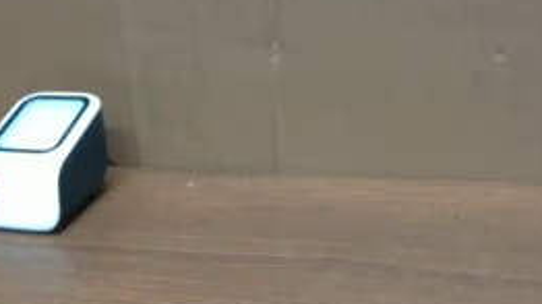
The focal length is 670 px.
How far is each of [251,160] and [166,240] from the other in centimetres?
15.3

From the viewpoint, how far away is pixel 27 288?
0.48 meters

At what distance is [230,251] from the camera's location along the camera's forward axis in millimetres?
520

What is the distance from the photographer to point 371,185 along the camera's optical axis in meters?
0.62

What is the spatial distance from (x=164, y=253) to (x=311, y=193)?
0.515ft

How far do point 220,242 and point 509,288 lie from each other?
0.22m

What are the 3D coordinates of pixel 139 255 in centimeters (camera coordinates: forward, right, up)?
(52.0, -10.3, -8.2)

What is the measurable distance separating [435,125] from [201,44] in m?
0.23

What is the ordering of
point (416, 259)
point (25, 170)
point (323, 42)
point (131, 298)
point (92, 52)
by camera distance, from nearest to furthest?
point (131, 298) < point (416, 259) < point (25, 170) < point (323, 42) < point (92, 52)

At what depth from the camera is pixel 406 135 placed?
617 mm

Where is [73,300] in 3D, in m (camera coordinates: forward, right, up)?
(0.463, -0.140, -0.106)

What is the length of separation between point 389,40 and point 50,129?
30.4 cm

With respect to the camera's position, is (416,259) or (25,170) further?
(25,170)

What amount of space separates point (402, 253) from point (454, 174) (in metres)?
0.15

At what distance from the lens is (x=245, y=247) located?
0.52 m

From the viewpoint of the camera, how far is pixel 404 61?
594mm

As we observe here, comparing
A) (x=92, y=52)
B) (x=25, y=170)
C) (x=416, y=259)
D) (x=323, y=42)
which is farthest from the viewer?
(x=92, y=52)

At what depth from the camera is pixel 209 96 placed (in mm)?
649

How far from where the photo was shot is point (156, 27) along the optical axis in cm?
63.7

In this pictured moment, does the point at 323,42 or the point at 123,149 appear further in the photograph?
the point at 123,149

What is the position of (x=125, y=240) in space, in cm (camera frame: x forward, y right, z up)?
(54.4, -12.0, -7.4)

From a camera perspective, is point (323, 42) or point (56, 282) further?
point (323, 42)

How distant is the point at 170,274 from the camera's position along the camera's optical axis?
49.0cm
